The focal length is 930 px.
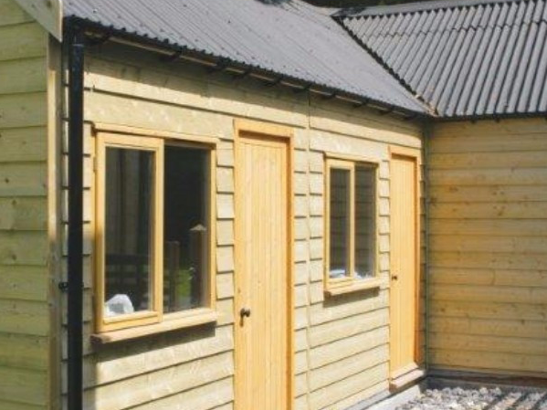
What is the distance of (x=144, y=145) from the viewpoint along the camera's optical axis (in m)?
6.30

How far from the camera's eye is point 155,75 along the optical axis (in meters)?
6.47

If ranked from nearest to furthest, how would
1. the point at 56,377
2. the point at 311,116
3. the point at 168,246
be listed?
the point at 56,377, the point at 168,246, the point at 311,116

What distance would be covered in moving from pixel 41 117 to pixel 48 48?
1.35 ft

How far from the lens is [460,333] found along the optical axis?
38.8ft

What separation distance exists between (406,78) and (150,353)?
23.6 feet

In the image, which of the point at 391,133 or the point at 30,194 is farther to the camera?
the point at 391,133

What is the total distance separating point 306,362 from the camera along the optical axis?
8.66 metres

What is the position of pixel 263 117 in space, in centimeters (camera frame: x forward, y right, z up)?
(788, -9, 74)

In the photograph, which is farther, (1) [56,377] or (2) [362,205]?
(2) [362,205]

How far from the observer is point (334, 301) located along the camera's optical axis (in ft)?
30.3

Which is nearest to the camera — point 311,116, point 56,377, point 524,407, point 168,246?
point 56,377

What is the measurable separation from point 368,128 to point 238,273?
330 centimetres

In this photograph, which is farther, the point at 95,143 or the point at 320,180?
the point at 320,180

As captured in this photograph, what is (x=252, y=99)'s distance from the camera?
304 inches

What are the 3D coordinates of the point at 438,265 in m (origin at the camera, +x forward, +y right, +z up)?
(11.92, 2.05, -0.75)

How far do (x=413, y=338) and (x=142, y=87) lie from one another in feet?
20.7

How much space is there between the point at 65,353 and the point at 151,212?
1248 mm

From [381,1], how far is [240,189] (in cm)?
1923

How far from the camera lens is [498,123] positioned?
37.8 ft

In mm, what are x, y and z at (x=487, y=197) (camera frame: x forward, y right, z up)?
(11638, 2589, 94)

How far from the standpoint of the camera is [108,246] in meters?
6.03

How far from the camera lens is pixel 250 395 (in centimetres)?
771
